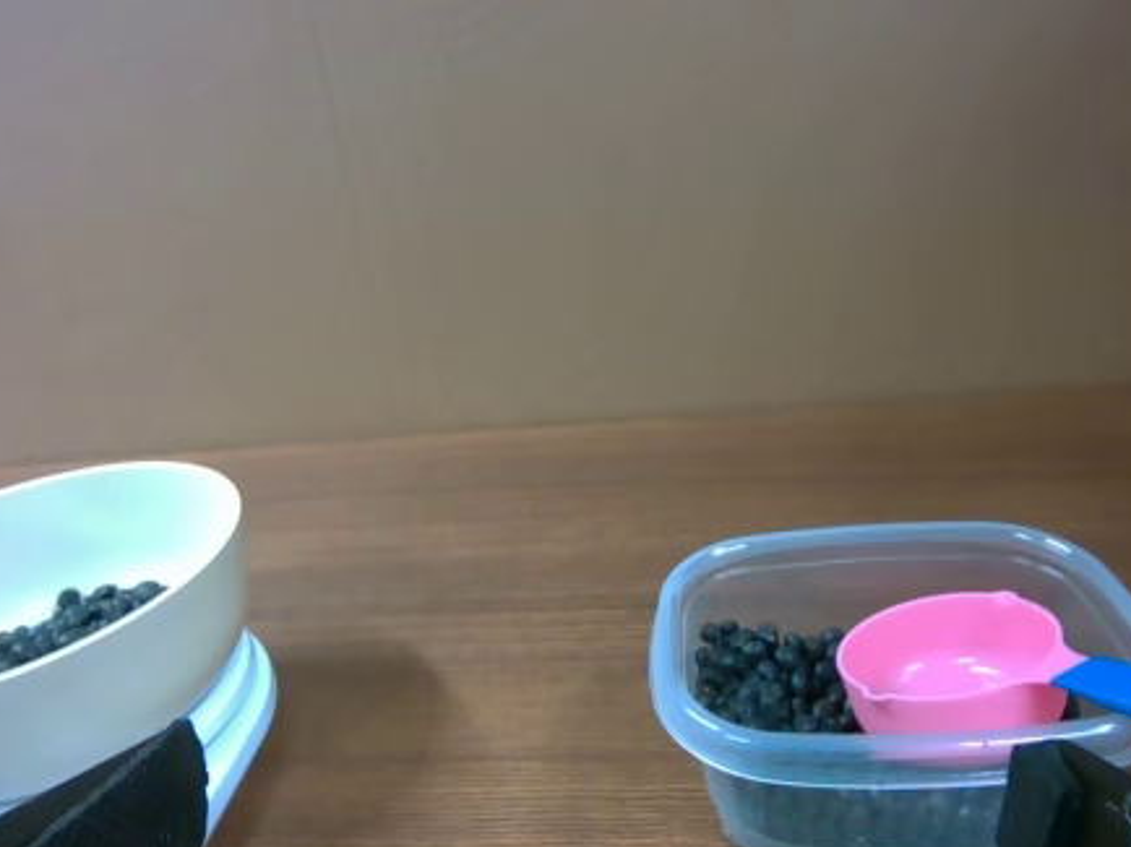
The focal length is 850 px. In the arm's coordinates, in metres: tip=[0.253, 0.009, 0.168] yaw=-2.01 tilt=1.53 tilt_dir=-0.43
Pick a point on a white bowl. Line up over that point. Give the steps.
White bowl: at (123, 522)
Spot straight below the gripper: below the image
Error right in the image ≈ -0.245 m
Error up in the image ≈ 0.269 m
Image right, in the arm's axes = (cos(yaw), sin(yaw)) = (cos(-2.01), sin(-2.01)) = (-0.425, -0.905)
Image up, in the arm's axes = (-sin(yaw), cos(yaw)) = (0.905, -0.425)
Move = error right * image right + error up * image up = -0.245 * (-0.425, -0.905) + 0.269 * (0.905, -0.425) = (0.348, 0.107) m
Target = tip + move = (0.253, 0.009) + (0.348, 0.107) = (0.601, 0.116) m
Distance to move = sqrt(0.348^2 + 0.107^2) = 0.364 m
Already lined up (within 0.02 m)? 0.364 >= 0.02, so no
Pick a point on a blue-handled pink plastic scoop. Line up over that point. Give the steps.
Blue-handled pink plastic scoop: at (957, 663)
Spot straight below the gripper: below the image
Error right in the image ≈ 0.106 m
Error up in the image ≈ 0.163 m
Image right, in the arm's axes = (cos(yaw), sin(yaw)) = (cos(-2.01), sin(-2.01)) = (-0.425, -0.905)
Image up, in the arm's axes = (-sin(yaw), cos(yaw)) = (0.905, -0.425)
Move = error right * image right + error up * image up = 0.106 * (-0.425, -0.905) + 0.163 * (0.905, -0.425) = (0.102, -0.165) m
Target = tip + move = (0.253, 0.009) + (0.102, -0.165) = (0.355, -0.156) m
Distance to move = sqrt(0.102^2 + (-0.165)^2) = 0.194 m
Already lined up (within 0.02 m)? 0.194 >= 0.02, so no
